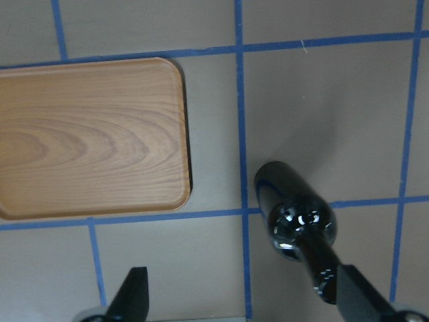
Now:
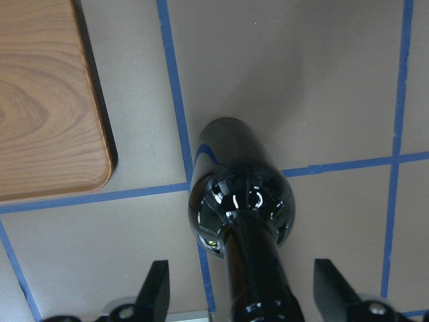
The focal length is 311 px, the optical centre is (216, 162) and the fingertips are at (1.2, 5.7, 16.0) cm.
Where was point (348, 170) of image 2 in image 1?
[365, 206]
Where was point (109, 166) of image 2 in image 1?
[188, 192]
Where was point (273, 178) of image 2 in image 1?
[324, 205]
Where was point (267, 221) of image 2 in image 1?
[323, 232]
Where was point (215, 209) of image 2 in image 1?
[287, 225]
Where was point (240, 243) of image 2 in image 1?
[310, 245]
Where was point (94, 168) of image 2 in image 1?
[174, 193]
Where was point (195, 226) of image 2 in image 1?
[272, 236]
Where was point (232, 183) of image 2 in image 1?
[297, 208]
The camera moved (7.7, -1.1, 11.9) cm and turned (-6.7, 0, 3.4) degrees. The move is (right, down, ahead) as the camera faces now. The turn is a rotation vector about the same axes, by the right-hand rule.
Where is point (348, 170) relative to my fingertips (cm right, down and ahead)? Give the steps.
In image 1: (365, 206)
Lens distortion: small
Corrected for the turn = (365, 206) rotated by (6.7, 0, -3.4) degrees = (365, 161)
Disparity in x = 365 - 348 = 17 px
Pixels from centre = 365 - 216 = 149 px
Depth = (focal length · move right - pixels from centre · move ahead) / disparity = (311 · 7.7 - 149 · 11.9) / 17 = (2394.7 - 1773.1) / 17 = 621.6 / 17 = 36.6 cm
Right of the camera = (x - centre x) · depth / focal length = (348 - 216) · 36.6 / 311 = 15.5 cm
Down from the camera = (y - centre y) · depth / focal length = (170 - 162) · 36.6 / 311 = 0.9 cm
Offset = (right, down, depth) - fingertips = (15.5, 0.9, 36.6) - (1.2, 5.7, 16.0) = (14.3, -4.8, 20.6) cm
Between the fingers? no
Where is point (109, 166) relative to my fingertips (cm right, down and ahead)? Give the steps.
In image 1: (188, 192)
Lens distortion: small
Corrected for the turn = (188, 192) rotated by (6.7, 0, -3.4) degrees = (189, 157)
Disparity in x = 189 - 109 = 80 px
Pixels from centre = 189 - 216 = -27 px
Depth = (focal length · move right - pixels from centre · move ahead) / disparity = (311 · 7.7 - (-27) · 11.9) / 80 = (2394.7 - (-321.3)) / 80 = 2716 / 80 = 34.0 cm
Right of the camera = (x - centre x) · depth / focal length = (109 - 216) · 34.0 / 311 = -11.7 cm
Down from the camera = (y - centre y) · depth / focal length = (166 - 162) · 34.0 / 311 = 0.4 cm
Offset = (right, down, depth) - fingertips = (-11.7, 0.4, 34.0) - (1.2, 5.7, 16.0) = (-12.9, -5.3, 18.0) cm
Between the fingers? no
